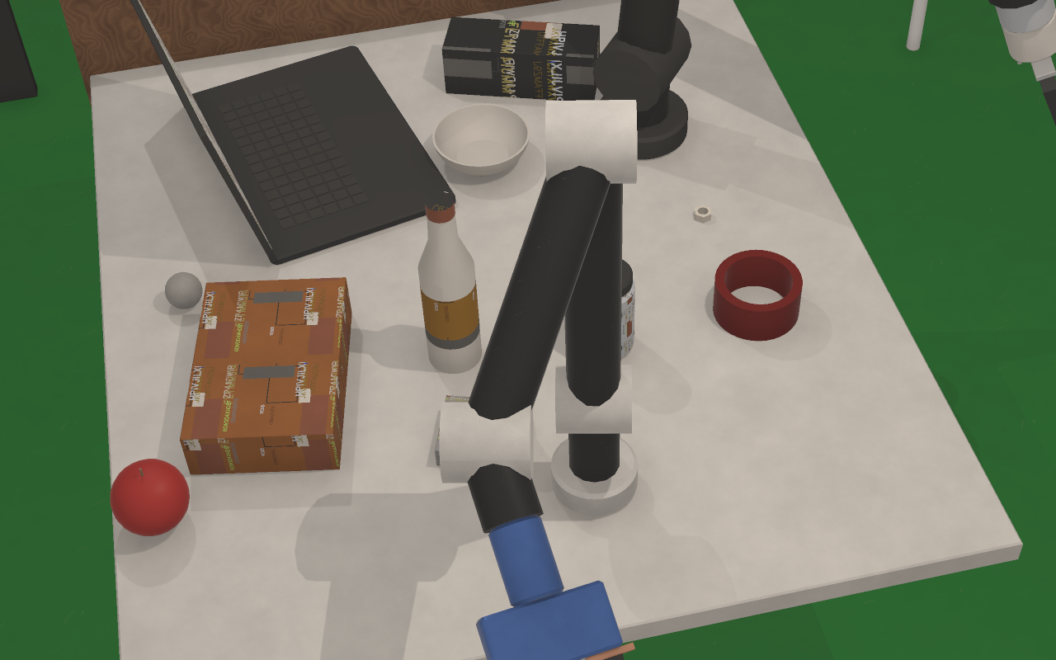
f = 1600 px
**Depth check: which is nearer the camera, the bottle at pixel 448,291 or the laptop at pixel 310,150? Tell me briefly.**
The bottle, it seems.

**Find out if the nut at pixel 704,216 is farther than 0.96 m from the camera
Write 1 for yes and 0 for no.**
1

**What's the camera depth reading for point 239,438? Round it. Tell me briefly.**
1.6 m or so.

**Which lies at a shorter distance from the camera: point 519,44 or point 1022,68? Answer in a sentence.**
Point 519,44 is closer.

**What is the Euclidean distance between the laptop at pixel 310,150 and the nut at pixel 704,216? Round it. Tell me briefly.**
Close to 0.5 m.

**Does point 262,655 fall at a range of less than 1 m from the camera? Write 1 for yes and 0 for no.**
0

**Point 289,216 is it farther from camera than point 553,541? Write 1 for yes and 0 for no.**
1

**Need depth of point 187,494 from the camera. Round it. Tell me briefly.**
Roughly 1.6 m from the viewpoint.

